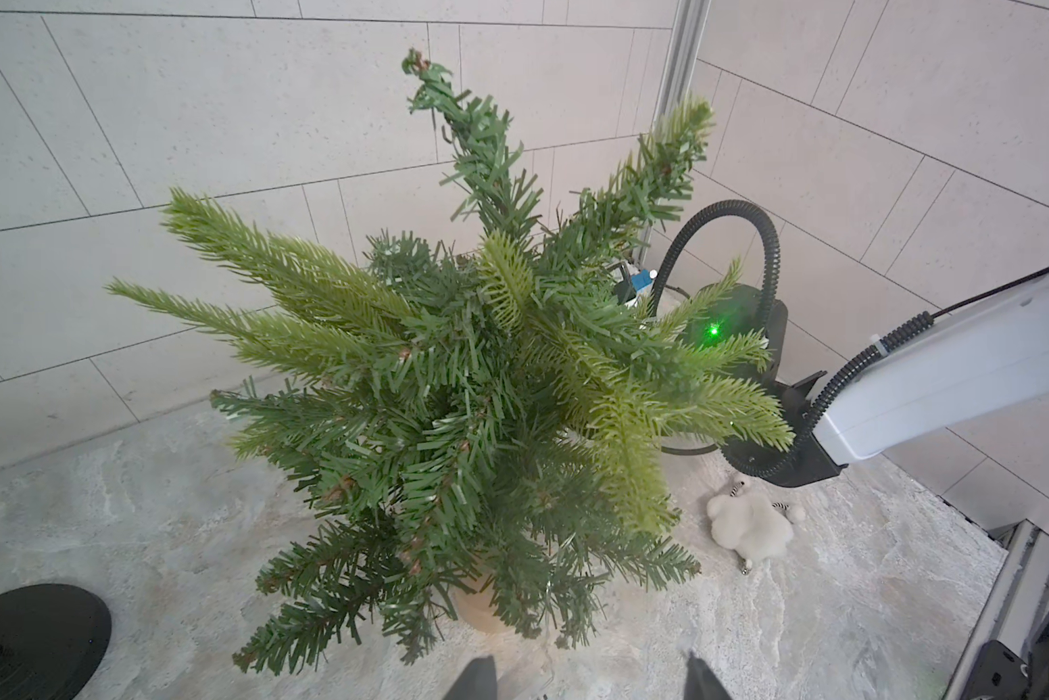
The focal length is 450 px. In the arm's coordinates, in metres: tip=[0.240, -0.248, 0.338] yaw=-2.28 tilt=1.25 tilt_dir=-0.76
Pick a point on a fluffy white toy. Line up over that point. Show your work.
Fluffy white toy: pixel (749, 521)
Going straight down, the gripper lands: below the picture
Gap right in the picture ≈ 0.224 m
Gap up in the picture ≈ 0.238 m
Picture right, in the arm's axes = (cos(yaw), sin(yaw)) = (cos(-2.28), sin(-2.28)) = (-0.651, -0.759)
Picture up, in the arm's axes = (-sin(yaw), cos(yaw)) = (0.759, -0.651)
Move = gap right · picture right + gap up · picture up = 0.224 · (-0.651, -0.759) + 0.238 · (0.759, -0.651) = (0.035, -0.325) m
New position = tip + move = (0.240, -0.248) + (0.035, -0.325) = (0.275, -0.573) m
Distance to move = √(0.035² + (-0.325)²) = 0.327 m
Already lined up (within 0.02 m)? 0.327 ≥ 0.02, so no
